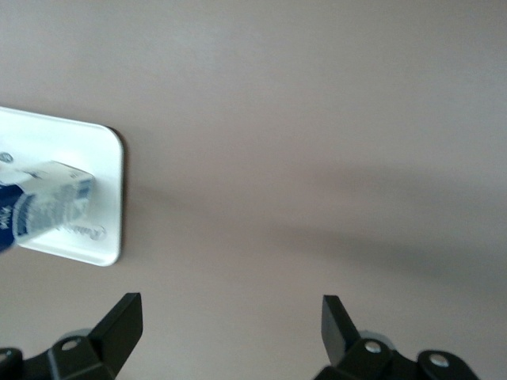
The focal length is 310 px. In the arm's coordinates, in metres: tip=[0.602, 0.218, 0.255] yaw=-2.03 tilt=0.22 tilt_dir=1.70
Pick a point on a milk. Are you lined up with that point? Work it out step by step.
Milk: at (47, 202)
Where the gripper would land: (280, 191)
Offset right in the image ≈ -0.288 m
Offset up in the image ≈ -0.006 m
Image right, in the arm's axes = (cos(yaw), sin(yaw)) = (cos(-2.03), sin(-2.03)) = (-0.443, -0.896)
Image up, in the arm's axes = (-sin(yaw), cos(yaw)) = (0.896, -0.443)
Move = offset right · image right + offset up · image up = -0.288 · (-0.443, -0.896) + (-0.006) · (0.896, -0.443) = (0.122, 0.261) m
Goal = tip + move = (0.602, 0.218) + (0.122, 0.261) = (0.724, 0.479) m
Distance to move = √(0.122² + 0.261²) = 0.288 m
Lined up (within 0.02 m)? 0.288 ≥ 0.02, so no
